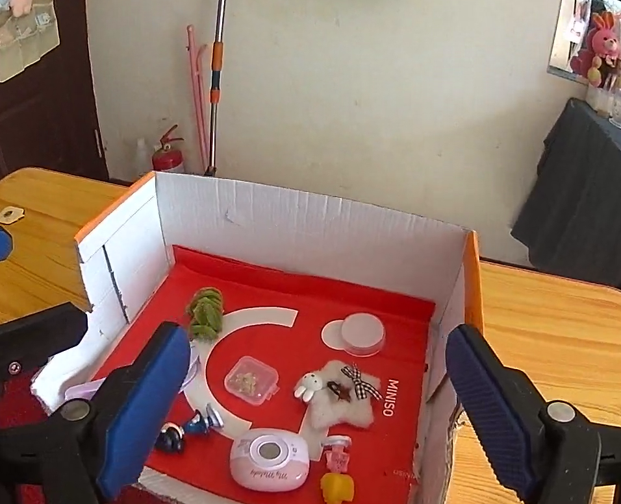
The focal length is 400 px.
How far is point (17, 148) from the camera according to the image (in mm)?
1189

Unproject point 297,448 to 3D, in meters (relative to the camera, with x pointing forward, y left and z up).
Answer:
(0.240, 0.009, -0.129)

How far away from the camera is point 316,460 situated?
0.255 m

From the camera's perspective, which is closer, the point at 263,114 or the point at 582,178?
the point at 582,178

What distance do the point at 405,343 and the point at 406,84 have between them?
40.64 inches

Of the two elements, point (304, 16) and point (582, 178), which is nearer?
point (582, 178)

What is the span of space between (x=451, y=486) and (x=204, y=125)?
1.412m

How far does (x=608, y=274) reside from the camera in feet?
2.238

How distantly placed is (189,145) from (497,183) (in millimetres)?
1176

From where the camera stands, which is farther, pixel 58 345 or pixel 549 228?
pixel 549 228

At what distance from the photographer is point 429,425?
0.896ft

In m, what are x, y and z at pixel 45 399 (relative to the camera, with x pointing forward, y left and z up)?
(0.231, 0.191, -0.111)

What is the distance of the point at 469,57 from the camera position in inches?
40.75

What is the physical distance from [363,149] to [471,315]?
116.5 cm

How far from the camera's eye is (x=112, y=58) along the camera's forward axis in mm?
1363

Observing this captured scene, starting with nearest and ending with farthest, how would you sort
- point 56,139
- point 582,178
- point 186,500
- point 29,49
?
point 186,500, point 582,178, point 29,49, point 56,139

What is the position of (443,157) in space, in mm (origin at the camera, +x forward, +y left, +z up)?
(1269, -448, 311)

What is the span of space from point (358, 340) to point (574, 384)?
8.42 inches

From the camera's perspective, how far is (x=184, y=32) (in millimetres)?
1222

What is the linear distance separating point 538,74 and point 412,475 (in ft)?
3.920

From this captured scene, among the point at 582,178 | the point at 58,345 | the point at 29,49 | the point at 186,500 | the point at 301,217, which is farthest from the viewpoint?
the point at 29,49

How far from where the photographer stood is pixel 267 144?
142.5 centimetres

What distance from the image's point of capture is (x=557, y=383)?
1.005ft
